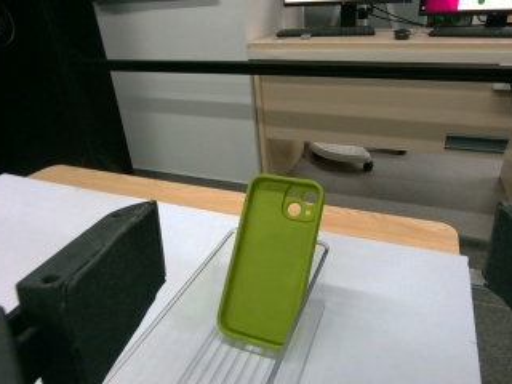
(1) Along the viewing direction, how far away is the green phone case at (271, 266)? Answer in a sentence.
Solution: The green phone case at (271, 266) sits 31.9 centimeters from the camera.
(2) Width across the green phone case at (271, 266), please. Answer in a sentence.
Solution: The physical width of the green phone case at (271, 266) comes out to 7.4 centimeters.
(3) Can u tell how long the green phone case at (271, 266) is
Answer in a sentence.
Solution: Based on the photo, the length of the green phone case at (271, 266) is estimated at 15.1 centimeters.
